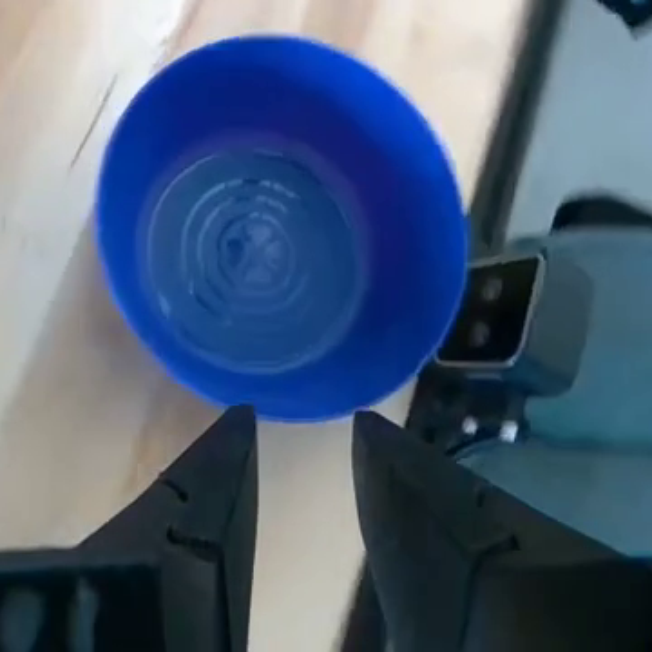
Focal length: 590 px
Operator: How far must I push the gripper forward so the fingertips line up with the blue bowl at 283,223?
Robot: Approximately 12.5 cm.
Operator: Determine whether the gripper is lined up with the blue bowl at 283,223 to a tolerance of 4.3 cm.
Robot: Yes.
